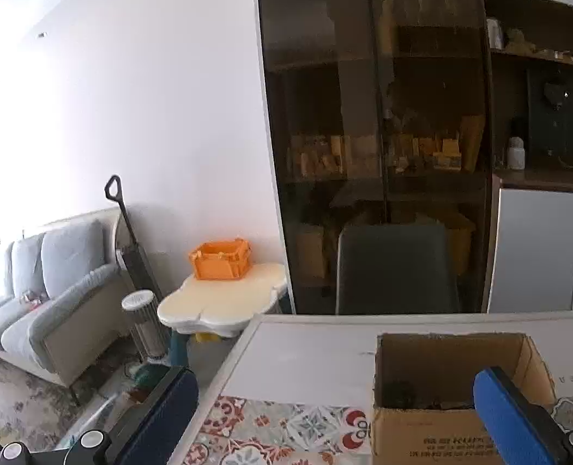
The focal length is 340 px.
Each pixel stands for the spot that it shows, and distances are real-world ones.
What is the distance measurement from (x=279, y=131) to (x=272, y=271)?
0.741m

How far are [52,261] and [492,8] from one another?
2.997 m

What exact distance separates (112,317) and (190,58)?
160.2cm

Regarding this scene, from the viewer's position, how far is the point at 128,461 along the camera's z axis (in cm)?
6.5

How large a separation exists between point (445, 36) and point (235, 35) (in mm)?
1053

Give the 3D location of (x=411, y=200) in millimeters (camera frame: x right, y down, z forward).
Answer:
(492, -135, 1269)

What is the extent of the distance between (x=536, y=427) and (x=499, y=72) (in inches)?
63.88

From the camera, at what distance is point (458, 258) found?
1275 millimetres

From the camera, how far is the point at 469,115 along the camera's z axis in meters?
1.072

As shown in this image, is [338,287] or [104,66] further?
[104,66]

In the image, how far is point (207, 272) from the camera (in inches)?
67.62

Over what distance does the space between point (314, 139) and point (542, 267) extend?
3.340 feet

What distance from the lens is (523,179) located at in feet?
3.208

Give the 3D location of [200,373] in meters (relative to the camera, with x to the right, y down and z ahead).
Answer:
(-0.450, 0.692, 1.543)

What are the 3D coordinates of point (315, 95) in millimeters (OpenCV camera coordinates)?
(95, -530, 1208)

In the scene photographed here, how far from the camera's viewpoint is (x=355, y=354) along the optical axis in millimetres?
650

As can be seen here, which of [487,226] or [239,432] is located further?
[487,226]

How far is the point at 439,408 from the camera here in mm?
452

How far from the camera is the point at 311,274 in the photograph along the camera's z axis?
1480 mm

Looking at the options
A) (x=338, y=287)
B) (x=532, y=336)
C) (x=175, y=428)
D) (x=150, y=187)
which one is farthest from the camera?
(x=150, y=187)

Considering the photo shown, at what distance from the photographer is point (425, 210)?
1.283 m

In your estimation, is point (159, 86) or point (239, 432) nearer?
point (239, 432)

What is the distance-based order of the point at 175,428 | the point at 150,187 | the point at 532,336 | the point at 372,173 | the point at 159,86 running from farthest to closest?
the point at 150,187, the point at 159,86, the point at 372,173, the point at 532,336, the point at 175,428
